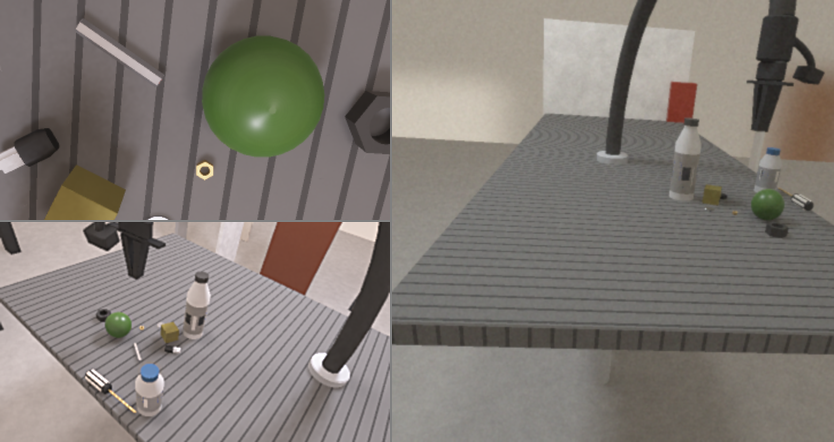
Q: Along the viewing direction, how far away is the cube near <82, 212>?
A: 236mm
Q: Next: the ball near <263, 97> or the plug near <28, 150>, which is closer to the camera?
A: The ball
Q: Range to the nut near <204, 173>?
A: 266mm
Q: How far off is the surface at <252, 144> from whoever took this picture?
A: 208mm
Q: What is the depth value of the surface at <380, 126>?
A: 263mm
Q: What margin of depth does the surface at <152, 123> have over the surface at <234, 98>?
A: 59mm
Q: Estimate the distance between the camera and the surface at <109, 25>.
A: 248mm
